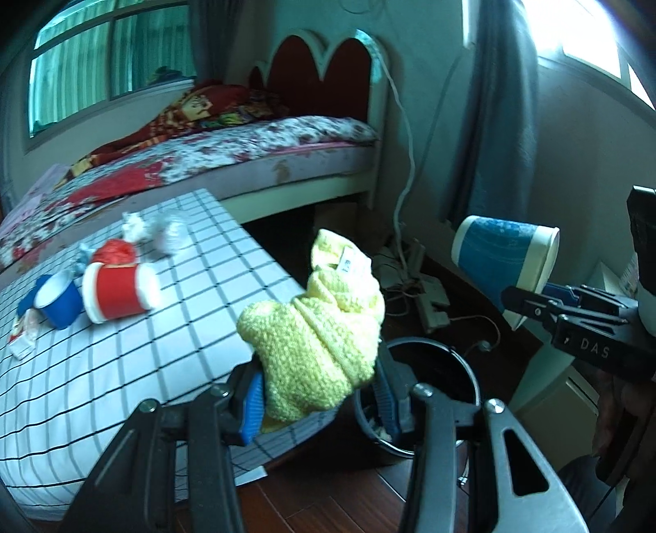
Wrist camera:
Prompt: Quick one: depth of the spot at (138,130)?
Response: 41.5 inches.

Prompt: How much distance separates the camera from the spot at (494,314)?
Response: 29.5 inches.

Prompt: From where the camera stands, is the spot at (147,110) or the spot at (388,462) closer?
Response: The spot at (388,462).

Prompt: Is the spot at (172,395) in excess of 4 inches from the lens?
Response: Yes.

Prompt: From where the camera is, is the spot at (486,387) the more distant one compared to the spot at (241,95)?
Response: No.

